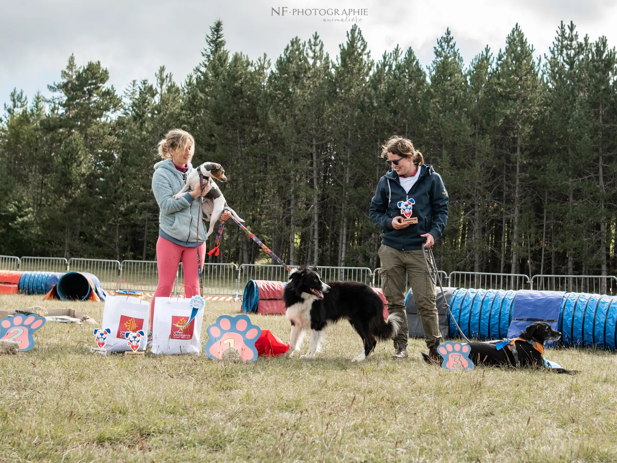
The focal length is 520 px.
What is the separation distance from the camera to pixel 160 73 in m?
28.3

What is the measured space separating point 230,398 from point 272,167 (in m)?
20.6

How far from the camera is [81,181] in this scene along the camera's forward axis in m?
27.9

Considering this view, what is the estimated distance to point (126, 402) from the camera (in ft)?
9.09

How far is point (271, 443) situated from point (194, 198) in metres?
2.59

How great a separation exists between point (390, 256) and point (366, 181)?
701 inches

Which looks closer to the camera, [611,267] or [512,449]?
[512,449]

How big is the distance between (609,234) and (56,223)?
26.2 meters

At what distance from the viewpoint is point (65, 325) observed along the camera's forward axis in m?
6.23

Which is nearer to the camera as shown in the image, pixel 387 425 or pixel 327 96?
pixel 387 425

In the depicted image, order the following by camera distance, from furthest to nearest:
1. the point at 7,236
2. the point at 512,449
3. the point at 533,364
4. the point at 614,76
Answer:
1. the point at 7,236
2. the point at 614,76
3. the point at 533,364
4. the point at 512,449

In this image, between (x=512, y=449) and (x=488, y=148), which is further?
(x=488, y=148)

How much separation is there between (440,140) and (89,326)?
1724cm

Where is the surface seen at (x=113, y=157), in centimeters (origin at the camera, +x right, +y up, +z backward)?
(-1125, 426, -3044)

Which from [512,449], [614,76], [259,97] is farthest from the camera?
[259,97]

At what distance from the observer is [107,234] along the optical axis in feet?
94.8

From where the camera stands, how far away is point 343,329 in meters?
6.89

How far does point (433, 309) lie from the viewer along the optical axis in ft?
15.5

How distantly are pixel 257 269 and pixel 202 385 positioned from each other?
43.9 feet

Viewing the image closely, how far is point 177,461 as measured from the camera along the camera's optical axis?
7.00ft

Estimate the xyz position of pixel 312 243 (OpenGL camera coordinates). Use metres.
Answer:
(0.18, -0.54, -24.38)

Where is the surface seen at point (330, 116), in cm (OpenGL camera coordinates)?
(90, 471, -2145)

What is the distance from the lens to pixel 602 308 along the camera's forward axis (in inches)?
239
